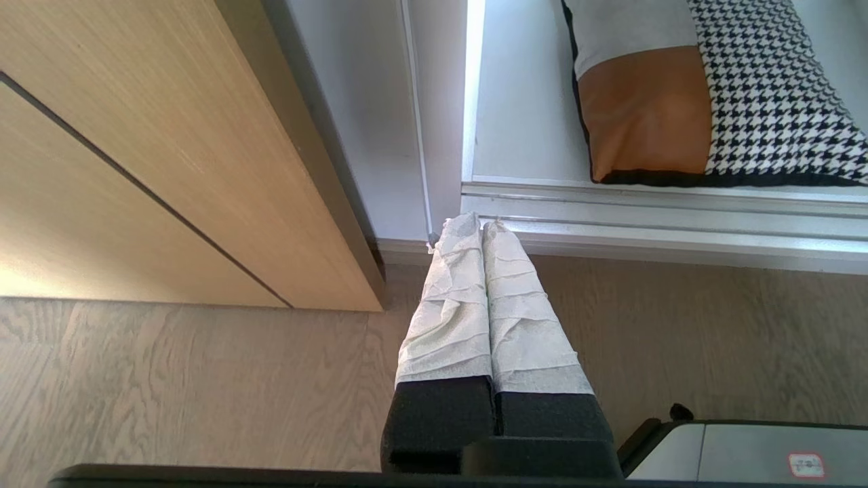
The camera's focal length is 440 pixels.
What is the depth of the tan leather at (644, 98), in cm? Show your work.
Real span ≈ 19.6 cm
Opposite edges: (638, 52), (654, 170)
Span in pixels = √((654 − 638)² + (170 − 52)²) = 119 px
Depth = focal length × real span ÷ span in pixels = 440 × 19.6 ÷ 119 = 72.5 cm
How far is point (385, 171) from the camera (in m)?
0.545
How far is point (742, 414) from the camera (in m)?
0.687
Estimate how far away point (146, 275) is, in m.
0.605
